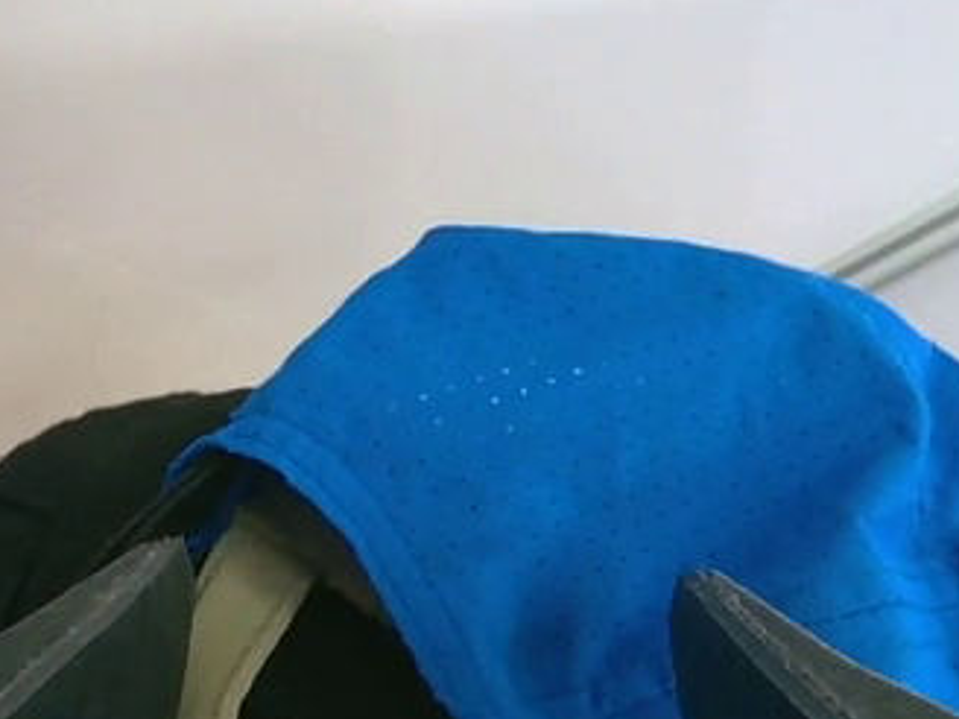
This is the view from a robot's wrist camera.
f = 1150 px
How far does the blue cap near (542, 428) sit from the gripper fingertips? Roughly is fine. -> The gap is 3 cm.
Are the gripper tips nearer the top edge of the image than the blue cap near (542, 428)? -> No.
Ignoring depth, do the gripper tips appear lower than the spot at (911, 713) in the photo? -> No.
